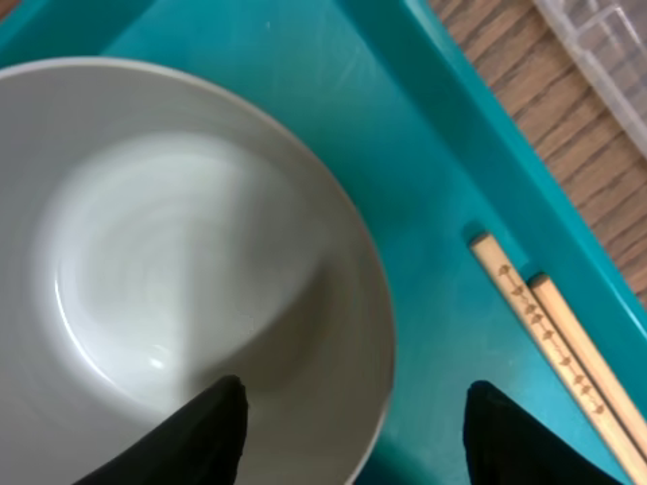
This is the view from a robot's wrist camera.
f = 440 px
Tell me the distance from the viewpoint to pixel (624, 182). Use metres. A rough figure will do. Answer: 0.13 metres
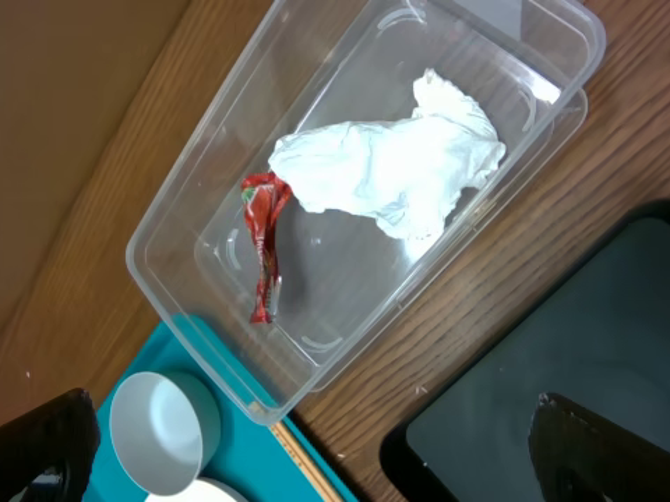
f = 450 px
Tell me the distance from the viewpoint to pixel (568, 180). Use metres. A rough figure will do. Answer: 0.33 metres
